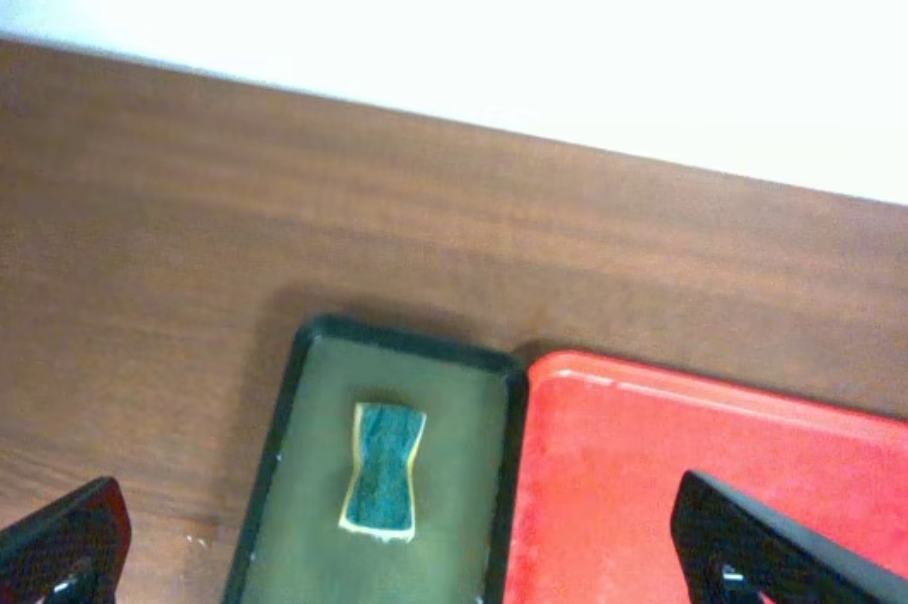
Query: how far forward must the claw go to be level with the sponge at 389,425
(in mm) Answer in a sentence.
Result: The forward distance from the fingertips along the gripper's pointing direction to the sponge at 389,425 is 268 millimetres.
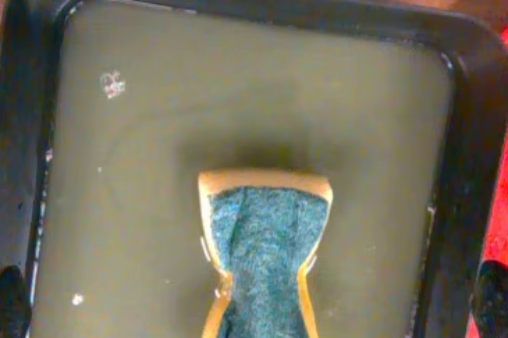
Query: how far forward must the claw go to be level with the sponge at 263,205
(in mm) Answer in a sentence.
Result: The forward distance from the fingertips along the gripper's pointing direction to the sponge at 263,205 is 74 millimetres.
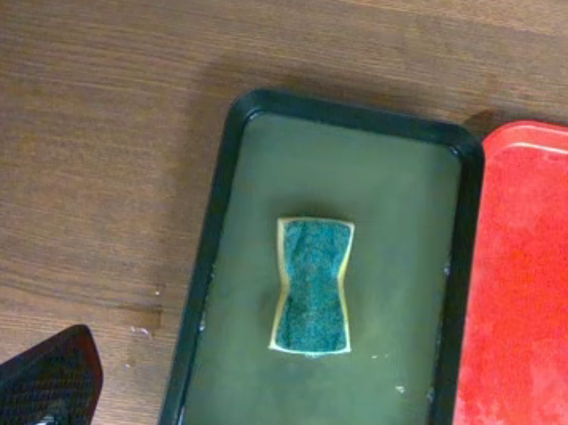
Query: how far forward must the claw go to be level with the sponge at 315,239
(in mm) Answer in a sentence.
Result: The forward distance from the fingertips along the gripper's pointing direction to the sponge at 315,239 is 233 millimetres.
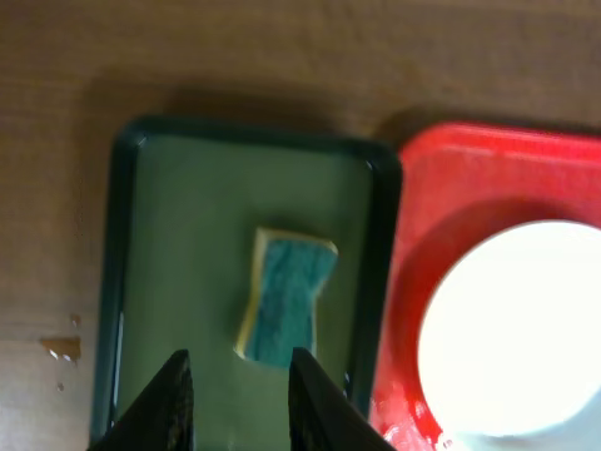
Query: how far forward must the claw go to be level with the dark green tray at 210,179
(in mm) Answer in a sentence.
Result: The forward distance from the fingertips along the gripper's pointing direction to the dark green tray at 210,179 is 208 millimetres.
